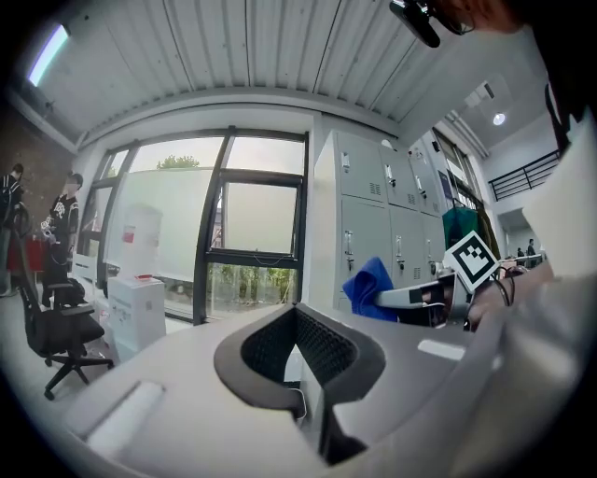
**Tell me how far it is between the spot at pixel (x=340, y=175) and the spot at pixel (x=381, y=241). Measure in cm. Round it.**
39 cm

**Tell me how far it is between the spot at pixel (x=215, y=281) and the spot at pixel (x=395, y=198). Measure in cm. Round it.**
164 cm

**Tell me how far it is between the spot at pixel (x=270, y=282) and the spot at pixel (x=269, y=113). Measure in cm. Round it.**
185 cm

**Is it the spot at pixel (x=316, y=297) or the spot at pixel (x=215, y=281) that's farther from the camera?**
the spot at pixel (x=215, y=281)

**Please report the distance between the lens and the spot at pixel (x=340, y=175). Measure in cm. Round it.**
67 cm

**Is it the spot at pixel (x=395, y=198) or the spot at pixel (x=269, y=113) that's closer to the camera?**
the spot at pixel (x=395, y=198)

**Which one is farther, camera-wise: the spot at pixel (x=381, y=241) or the spot at pixel (x=270, y=282)?**
the spot at pixel (x=270, y=282)

